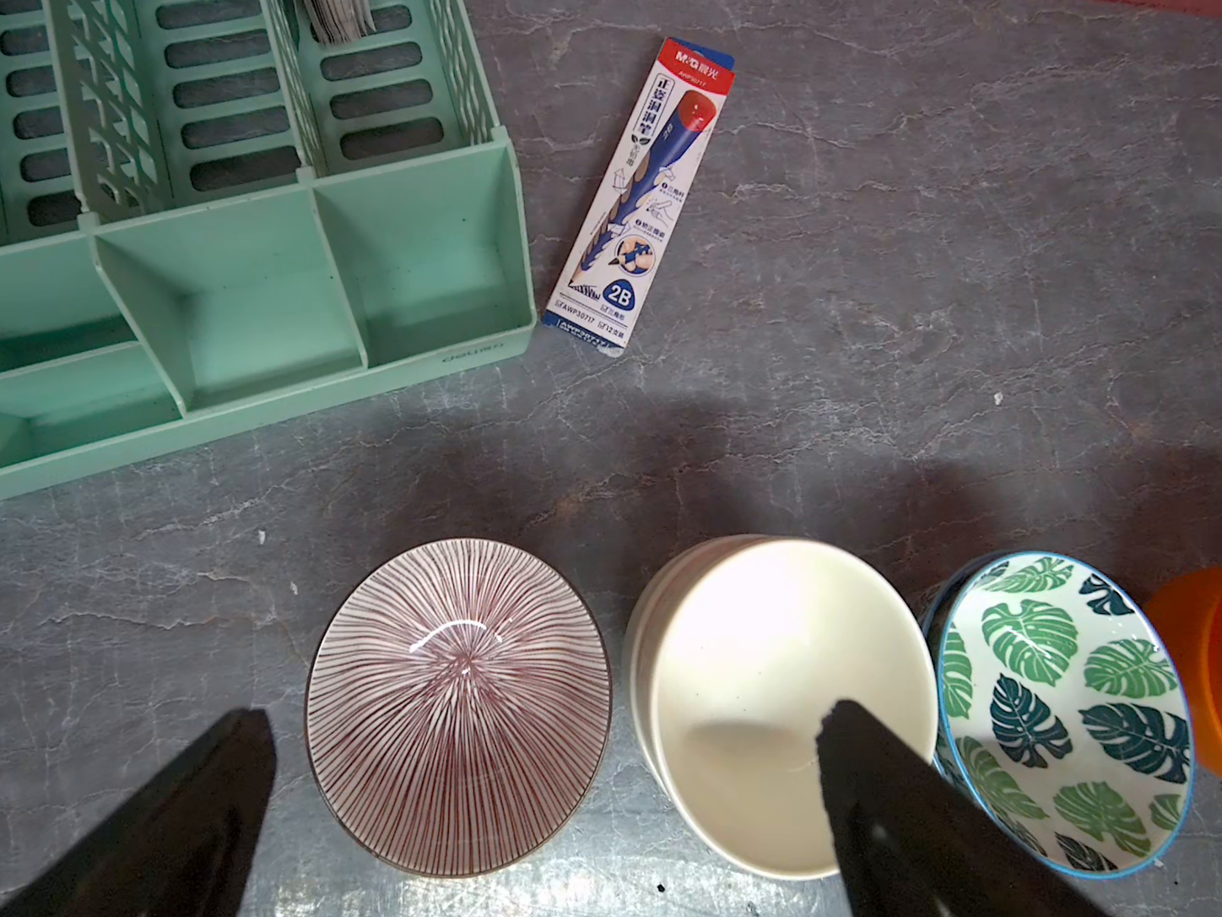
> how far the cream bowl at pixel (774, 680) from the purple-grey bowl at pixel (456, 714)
146 mm
